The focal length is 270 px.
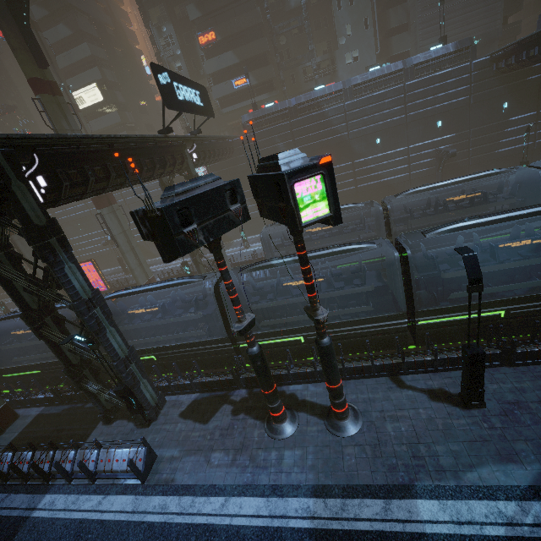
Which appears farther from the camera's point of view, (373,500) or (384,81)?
(384,81)

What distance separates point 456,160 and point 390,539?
113 ft

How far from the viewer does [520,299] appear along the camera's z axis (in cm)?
1066

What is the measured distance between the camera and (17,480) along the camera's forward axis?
1180 centimetres

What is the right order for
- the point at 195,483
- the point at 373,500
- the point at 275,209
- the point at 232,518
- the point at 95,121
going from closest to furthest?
the point at 275,209 < the point at 373,500 < the point at 232,518 < the point at 195,483 < the point at 95,121

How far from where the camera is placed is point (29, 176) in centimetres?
938

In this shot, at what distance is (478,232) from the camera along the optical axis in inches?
635

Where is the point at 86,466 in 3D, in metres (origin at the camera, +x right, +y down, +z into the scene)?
(-7.14, 7.60, 10.51)

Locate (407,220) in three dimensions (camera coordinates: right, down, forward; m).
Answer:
(9.12, -3.34, 17.95)

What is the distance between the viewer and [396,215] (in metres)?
28.7

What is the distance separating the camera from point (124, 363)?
11.6 metres

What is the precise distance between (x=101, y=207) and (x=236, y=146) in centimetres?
1639

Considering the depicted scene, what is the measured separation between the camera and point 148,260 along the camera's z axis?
132ft

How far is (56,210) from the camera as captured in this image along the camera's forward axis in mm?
39156

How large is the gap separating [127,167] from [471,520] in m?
18.0

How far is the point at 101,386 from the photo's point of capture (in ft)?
40.9

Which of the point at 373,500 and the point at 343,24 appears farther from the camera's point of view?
the point at 343,24

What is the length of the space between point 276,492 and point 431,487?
462 centimetres

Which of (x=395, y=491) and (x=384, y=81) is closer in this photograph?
(x=395, y=491)

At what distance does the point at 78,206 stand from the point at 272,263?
1522 inches

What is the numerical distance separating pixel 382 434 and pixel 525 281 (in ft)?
32.1

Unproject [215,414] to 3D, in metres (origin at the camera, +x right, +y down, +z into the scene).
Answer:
(-2.48, 6.45, 12.10)

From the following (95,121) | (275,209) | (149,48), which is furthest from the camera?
(149,48)
